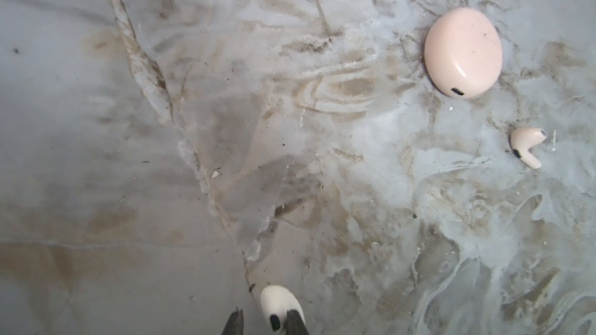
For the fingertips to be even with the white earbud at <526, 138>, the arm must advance 9.9 cm.
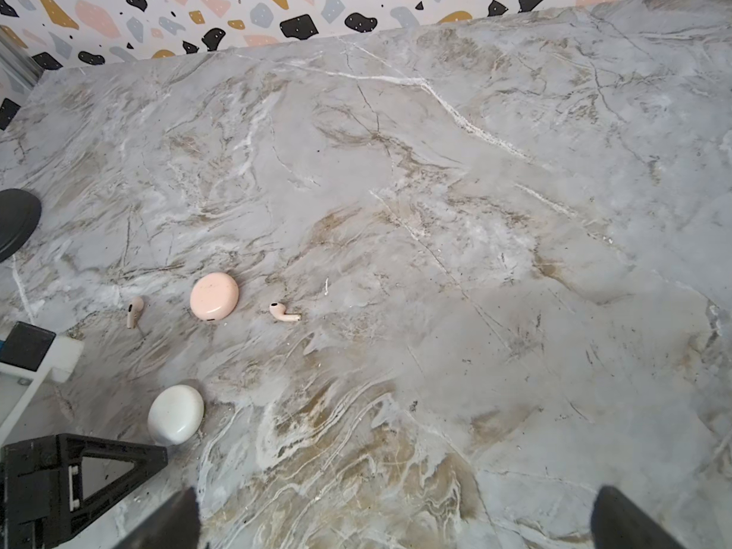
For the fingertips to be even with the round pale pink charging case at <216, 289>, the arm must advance 30.4 cm.
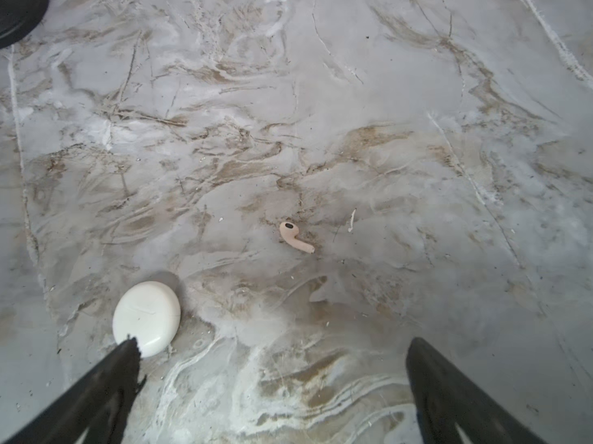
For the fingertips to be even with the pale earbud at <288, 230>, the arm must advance 12.0 cm.
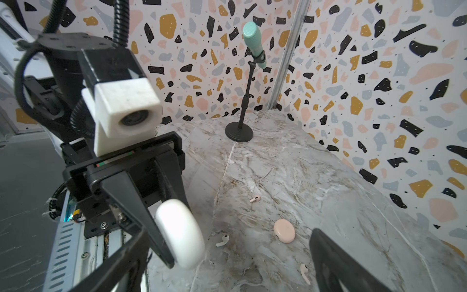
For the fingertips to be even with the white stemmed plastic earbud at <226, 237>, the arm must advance 17.5 cm.
